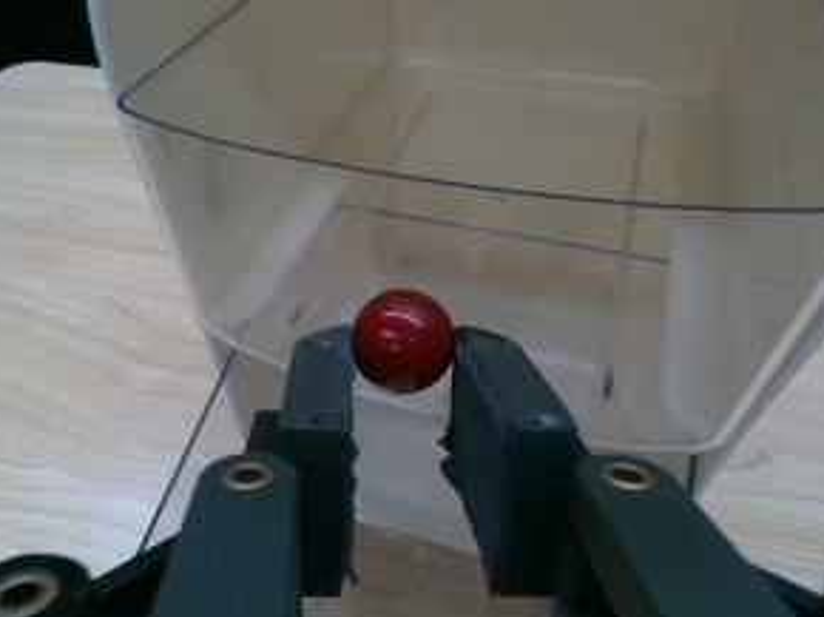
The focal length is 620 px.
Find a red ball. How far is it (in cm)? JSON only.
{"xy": [404, 322], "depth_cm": 10.7}
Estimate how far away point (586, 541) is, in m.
0.068
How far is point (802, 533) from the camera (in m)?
0.214
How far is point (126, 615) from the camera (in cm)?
6.5
